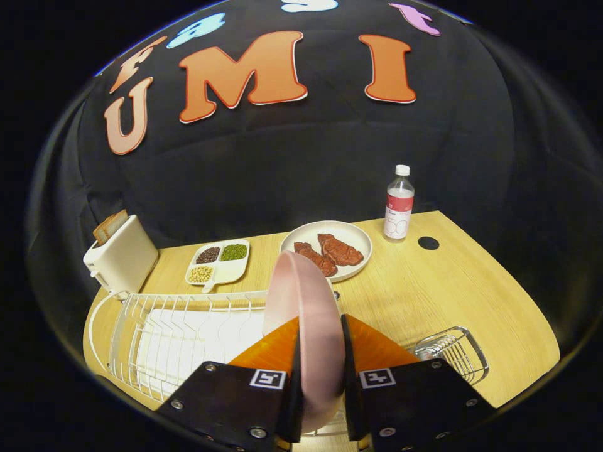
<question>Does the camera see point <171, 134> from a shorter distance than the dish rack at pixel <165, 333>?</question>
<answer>No</answer>
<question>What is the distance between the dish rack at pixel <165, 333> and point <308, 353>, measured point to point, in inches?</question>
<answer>13.7 in</answer>
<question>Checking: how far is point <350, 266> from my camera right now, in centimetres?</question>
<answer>38.2 cm</answer>
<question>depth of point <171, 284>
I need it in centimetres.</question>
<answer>39.0 cm</answer>
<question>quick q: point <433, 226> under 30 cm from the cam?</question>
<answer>No</answer>
